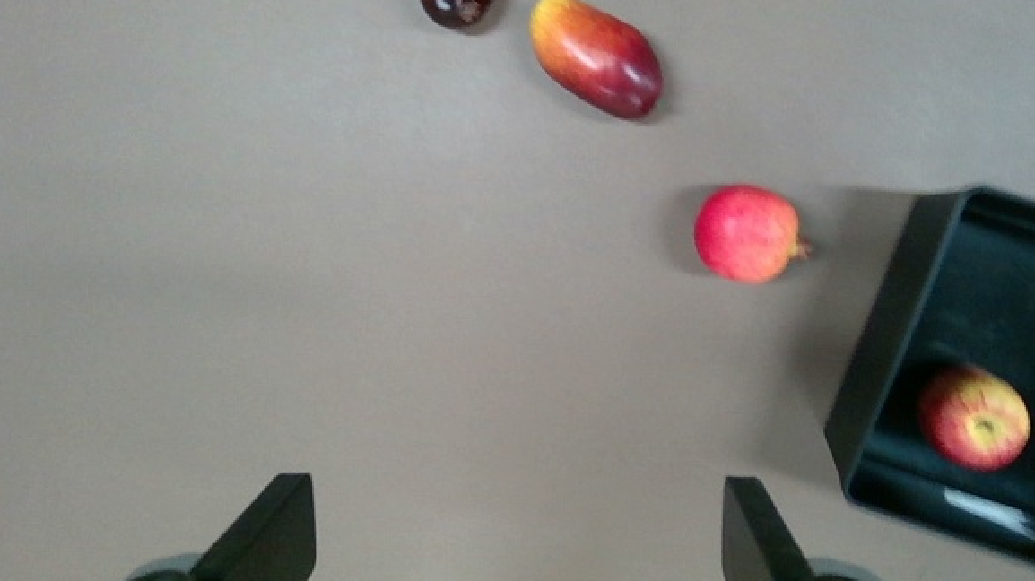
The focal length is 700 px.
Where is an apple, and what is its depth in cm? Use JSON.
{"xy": [973, 413], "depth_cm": 51.0}
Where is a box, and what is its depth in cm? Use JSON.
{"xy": [1008, 286], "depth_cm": 55.8}
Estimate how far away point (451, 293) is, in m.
0.62
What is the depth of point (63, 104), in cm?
64.0
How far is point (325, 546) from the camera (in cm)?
67.1
